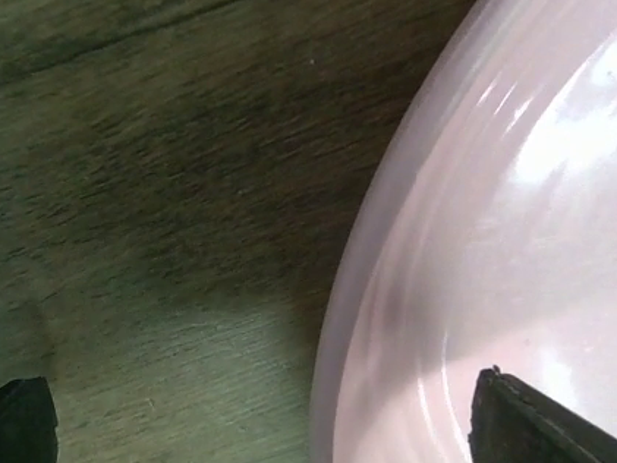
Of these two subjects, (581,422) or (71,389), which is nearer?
(581,422)

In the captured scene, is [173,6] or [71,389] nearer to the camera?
[173,6]

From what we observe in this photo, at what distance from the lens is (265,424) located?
113mm

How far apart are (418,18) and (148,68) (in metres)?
0.039

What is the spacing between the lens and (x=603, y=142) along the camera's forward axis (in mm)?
92

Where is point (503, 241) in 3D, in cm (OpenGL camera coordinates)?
(3.2, -0.1, -9.7)

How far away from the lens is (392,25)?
0.082 m

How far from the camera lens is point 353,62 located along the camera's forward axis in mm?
83

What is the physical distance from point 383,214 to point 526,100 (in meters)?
0.027

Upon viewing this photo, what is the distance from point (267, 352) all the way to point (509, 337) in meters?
0.043

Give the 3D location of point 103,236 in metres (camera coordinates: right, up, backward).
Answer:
(-0.032, -0.001, -0.088)

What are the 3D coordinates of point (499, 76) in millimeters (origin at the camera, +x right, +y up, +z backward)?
(28, 23, -85)

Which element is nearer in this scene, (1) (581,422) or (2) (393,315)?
(1) (581,422)

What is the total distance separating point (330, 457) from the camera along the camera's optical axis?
110mm

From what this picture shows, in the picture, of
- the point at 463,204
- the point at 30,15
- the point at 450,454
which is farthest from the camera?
the point at 450,454

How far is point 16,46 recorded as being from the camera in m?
0.073

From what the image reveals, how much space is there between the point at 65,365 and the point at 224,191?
0.142 ft

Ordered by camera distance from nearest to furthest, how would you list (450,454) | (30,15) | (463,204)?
1. (30,15)
2. (463,204)
3. (450,454)

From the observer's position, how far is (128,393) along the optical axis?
0.341ft

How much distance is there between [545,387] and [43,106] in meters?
0.103

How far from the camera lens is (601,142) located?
0.092m

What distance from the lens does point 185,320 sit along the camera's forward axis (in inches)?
3.88

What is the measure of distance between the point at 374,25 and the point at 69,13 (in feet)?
0.138
